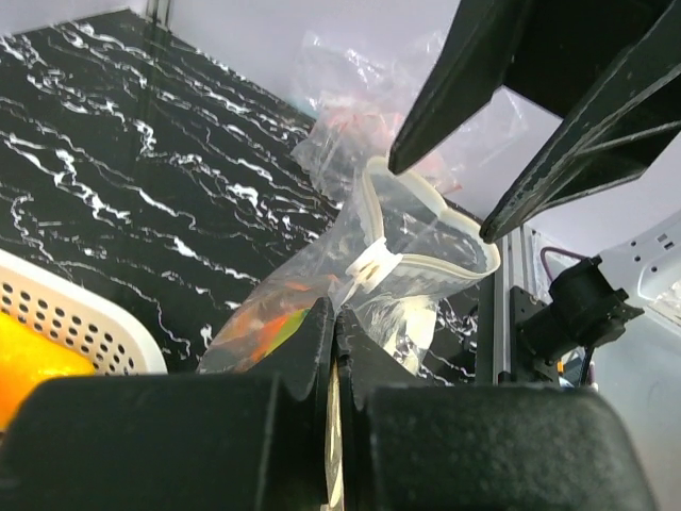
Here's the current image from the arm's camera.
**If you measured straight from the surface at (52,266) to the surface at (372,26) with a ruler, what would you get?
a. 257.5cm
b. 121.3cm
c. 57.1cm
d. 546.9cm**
c

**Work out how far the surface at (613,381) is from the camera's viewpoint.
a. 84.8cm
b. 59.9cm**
b

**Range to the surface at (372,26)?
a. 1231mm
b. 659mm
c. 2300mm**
b

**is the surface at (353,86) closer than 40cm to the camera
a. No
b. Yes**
a

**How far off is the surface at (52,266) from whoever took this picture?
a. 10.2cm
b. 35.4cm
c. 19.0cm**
b

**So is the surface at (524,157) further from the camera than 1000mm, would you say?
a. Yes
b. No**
b

